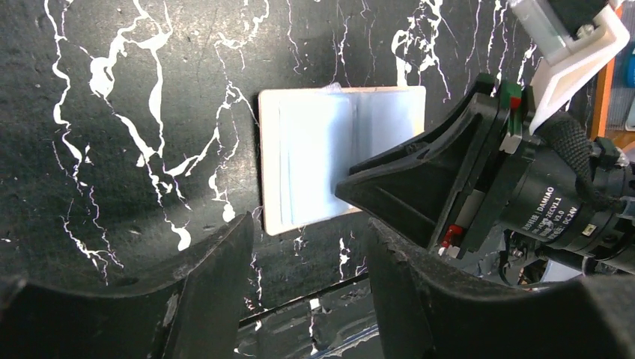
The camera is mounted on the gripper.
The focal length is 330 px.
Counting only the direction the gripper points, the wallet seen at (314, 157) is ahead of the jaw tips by 9 cm.
